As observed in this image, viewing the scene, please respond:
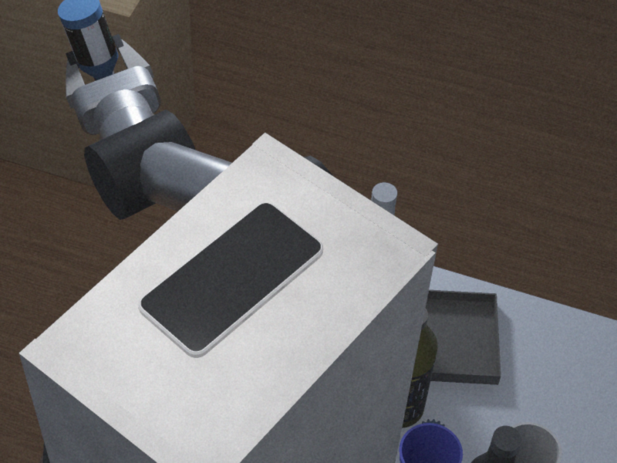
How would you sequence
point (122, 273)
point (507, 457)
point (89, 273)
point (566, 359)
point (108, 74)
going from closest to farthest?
point (122, 273) → point (507, 457) → point (566, 359) → point (108, 74) → point (89, 273)

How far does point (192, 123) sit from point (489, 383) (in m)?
1.638

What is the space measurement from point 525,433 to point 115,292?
664 millimetres

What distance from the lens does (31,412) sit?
265.5cm

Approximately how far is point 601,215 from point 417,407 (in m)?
1.556

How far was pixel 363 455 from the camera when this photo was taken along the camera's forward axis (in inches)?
49.41

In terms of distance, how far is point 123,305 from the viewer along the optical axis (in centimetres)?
103.2

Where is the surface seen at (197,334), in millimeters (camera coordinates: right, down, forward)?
(-87, 81, 1008)

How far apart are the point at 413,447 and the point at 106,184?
0.493 m

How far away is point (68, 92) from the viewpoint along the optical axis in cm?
171.8

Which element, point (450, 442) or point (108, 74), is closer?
point (450, 442)

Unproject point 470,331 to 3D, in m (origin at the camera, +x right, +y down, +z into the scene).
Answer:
(0.215, 0.132, 1.699)

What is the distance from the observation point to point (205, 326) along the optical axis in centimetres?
101.3

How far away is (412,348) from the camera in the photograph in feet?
3.880

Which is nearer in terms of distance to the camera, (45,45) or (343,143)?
(45,45)

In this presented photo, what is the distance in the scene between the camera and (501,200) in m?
3.030

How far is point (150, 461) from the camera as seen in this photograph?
37.71 inches

